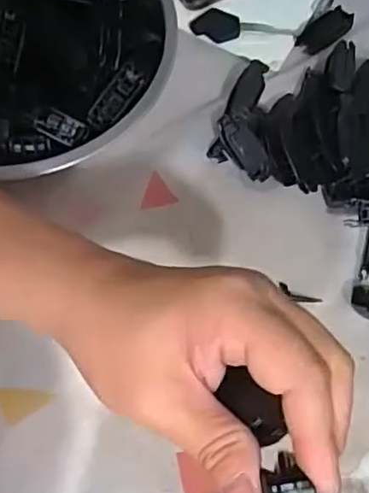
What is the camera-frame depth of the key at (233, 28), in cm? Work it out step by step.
Edges: (200, 13), (296, 40)
Actual size parallel to the image plane ~ 7.4 cm
Apparent size = sqrt((296 - 200)**2 + (40 - 13)**2) = 100 px
Focal length ~ 580 px
Distance = focal length * actual size / apparent size = 580 * 7.4 / 100 = 42.9 cm
